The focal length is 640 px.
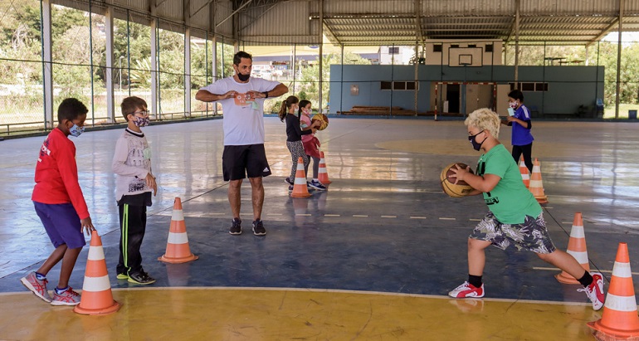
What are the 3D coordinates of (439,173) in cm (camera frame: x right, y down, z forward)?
(265, 7, 1420)

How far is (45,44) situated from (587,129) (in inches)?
1078

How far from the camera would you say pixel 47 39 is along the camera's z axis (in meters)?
28.8

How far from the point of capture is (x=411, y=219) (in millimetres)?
9000

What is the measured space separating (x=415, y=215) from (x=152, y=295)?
483 cm

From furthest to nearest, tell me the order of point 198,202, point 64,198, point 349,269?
1. point 198,202
2. point 349,269
3. point 64,198

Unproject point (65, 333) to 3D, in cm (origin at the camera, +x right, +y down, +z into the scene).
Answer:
(-179, 115, 454)

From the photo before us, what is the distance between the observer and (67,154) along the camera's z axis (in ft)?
16.1

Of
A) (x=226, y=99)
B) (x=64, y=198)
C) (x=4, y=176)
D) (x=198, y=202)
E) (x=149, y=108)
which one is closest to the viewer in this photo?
(x=64, y=198)

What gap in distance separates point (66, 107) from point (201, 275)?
2007 millimetres

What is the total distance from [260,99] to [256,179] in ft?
3.24

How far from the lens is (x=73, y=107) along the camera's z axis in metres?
5.05

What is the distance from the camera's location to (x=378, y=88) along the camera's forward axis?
5428cm

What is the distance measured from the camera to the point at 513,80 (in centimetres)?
5203

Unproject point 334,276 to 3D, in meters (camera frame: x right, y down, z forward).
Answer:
(0.14, 1.00, 6.04)

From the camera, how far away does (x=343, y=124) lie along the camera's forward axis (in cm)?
4025

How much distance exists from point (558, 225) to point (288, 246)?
151 inches

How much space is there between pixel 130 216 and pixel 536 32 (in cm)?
5409

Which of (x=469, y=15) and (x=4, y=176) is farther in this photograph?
(x=469, y=15)

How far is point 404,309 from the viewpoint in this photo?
5070 mm

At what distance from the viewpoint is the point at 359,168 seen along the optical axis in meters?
15.3

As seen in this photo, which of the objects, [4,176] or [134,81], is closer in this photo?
[4,176]

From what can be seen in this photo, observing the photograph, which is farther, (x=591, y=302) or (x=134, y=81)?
(x=134, y=81)
